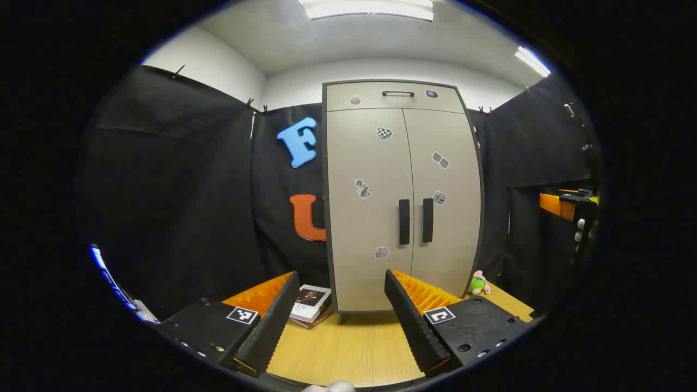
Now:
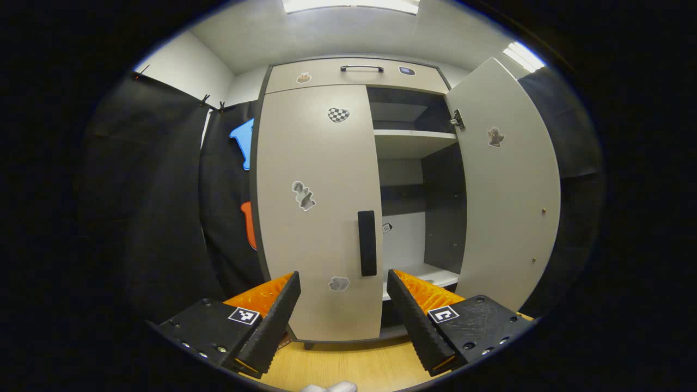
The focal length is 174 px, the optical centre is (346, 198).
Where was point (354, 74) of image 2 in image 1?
[393, 99]
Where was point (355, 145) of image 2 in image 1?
[397, 157]
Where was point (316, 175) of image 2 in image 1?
[372, 176]
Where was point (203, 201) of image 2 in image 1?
[253, 194]
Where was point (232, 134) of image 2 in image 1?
[279, 135]
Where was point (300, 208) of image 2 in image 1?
[360, 197]
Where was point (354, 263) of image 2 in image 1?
[395, 238]
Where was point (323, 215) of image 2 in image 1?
[376, 202]
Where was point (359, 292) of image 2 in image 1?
[396, 257]
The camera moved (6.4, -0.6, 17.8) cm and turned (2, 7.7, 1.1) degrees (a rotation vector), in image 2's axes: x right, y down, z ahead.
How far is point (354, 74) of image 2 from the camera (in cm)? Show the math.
Match in image 1: (393, 99)
Lens distortion: too large to triangulate
Depth ≈ 33.7 cm
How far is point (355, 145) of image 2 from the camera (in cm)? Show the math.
Match in image 1: (397, 157)
Lens distortion: too large to triangulate
Depth ≈ 33.2 cm
